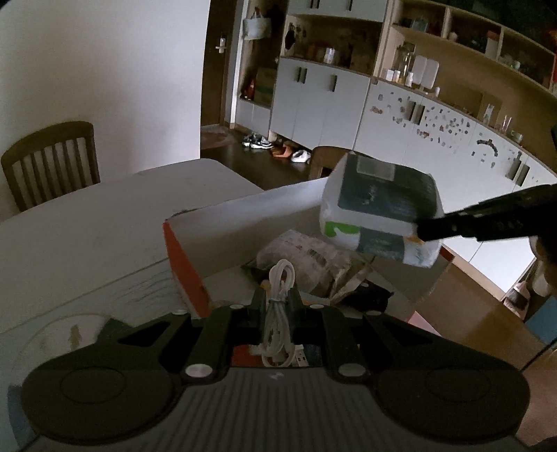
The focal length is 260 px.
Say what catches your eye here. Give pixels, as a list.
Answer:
- coiled white cable (279, 305)

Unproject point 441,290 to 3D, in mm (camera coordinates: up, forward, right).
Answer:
(-382, 1413, 1074)

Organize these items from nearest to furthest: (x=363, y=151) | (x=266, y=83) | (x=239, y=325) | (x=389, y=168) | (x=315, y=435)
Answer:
(x=315, y=435) → (x=239, y=325) → (x=389, y=168) → (x=363, y=151) → (x=266, y=83)

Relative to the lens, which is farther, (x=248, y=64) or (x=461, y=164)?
(x=248, y=64)

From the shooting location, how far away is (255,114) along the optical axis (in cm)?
267.6

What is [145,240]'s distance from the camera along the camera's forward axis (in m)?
0.375

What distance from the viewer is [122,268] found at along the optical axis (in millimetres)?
326

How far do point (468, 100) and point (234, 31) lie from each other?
2498mm

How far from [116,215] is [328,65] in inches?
81.06

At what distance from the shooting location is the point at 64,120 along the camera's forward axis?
73.8 cm

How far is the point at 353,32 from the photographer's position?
1713 mm

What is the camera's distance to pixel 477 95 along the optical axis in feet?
4.043

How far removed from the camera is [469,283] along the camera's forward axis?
1.492 meters

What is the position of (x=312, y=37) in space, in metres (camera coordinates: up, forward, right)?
(1.897, 2.009, 0.364)

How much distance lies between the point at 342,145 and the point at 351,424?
2192mm

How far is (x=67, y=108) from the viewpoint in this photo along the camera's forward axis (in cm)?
72.1

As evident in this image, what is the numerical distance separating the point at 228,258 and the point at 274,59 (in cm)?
266.1

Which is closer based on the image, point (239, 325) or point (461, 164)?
point (239, 325)
